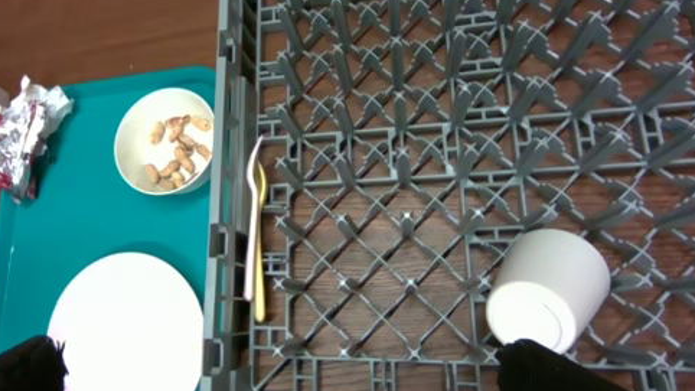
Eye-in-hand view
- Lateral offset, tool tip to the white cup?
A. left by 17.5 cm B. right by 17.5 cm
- B
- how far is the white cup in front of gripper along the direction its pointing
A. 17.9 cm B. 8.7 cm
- A
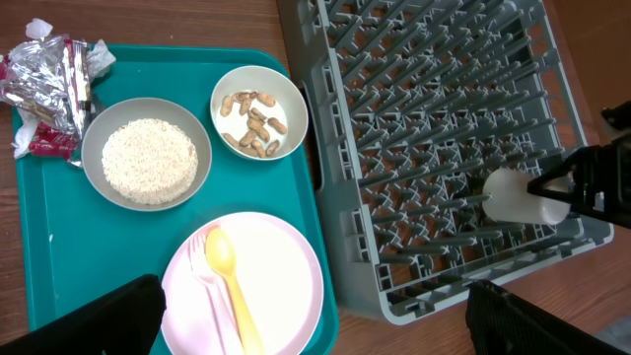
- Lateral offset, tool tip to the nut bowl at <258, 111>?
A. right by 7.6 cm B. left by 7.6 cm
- B
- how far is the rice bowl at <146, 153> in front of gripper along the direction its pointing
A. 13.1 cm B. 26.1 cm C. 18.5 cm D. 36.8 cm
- B
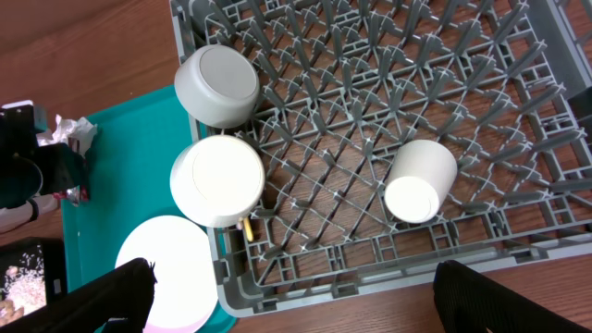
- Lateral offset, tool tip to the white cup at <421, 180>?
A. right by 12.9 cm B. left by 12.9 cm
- A
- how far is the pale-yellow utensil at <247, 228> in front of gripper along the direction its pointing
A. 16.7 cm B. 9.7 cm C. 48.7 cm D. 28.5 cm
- D
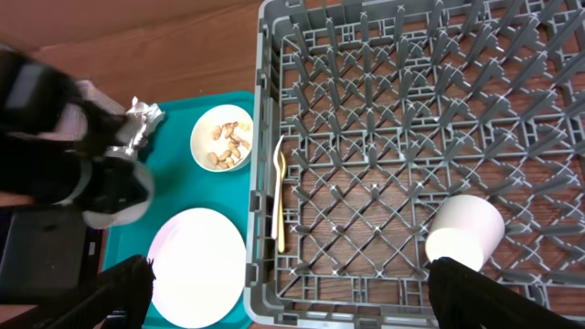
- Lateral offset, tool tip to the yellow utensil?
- Left by 1.4 cm.
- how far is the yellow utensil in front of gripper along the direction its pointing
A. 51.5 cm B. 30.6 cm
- B
